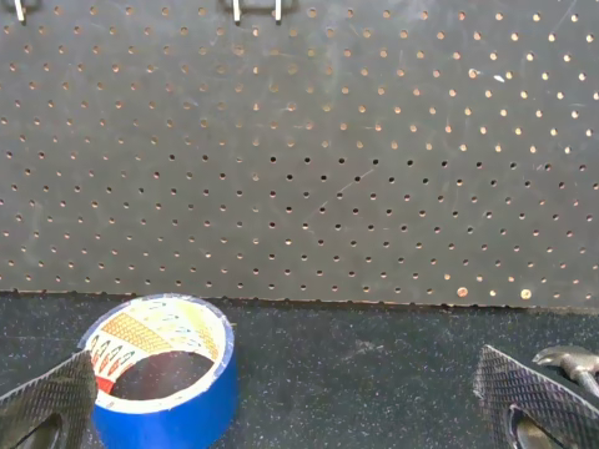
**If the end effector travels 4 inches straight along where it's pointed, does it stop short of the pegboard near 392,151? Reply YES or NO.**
YES

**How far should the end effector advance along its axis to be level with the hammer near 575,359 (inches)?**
4.8 inches from the fingertips.

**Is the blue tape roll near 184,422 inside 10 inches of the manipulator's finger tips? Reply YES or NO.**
YES

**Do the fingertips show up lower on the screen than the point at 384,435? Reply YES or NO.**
NO.

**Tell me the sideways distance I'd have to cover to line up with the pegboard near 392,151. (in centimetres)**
Just about 7.3 centimetres to the right.

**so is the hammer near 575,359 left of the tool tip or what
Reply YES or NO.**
NO

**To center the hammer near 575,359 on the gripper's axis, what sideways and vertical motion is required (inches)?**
Move 7.3 inches to the right and 4.9 inches down.

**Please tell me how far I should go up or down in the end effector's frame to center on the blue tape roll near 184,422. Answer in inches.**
You'd move 4.3 inches down.

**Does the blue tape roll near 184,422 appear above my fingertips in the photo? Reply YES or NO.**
NO.

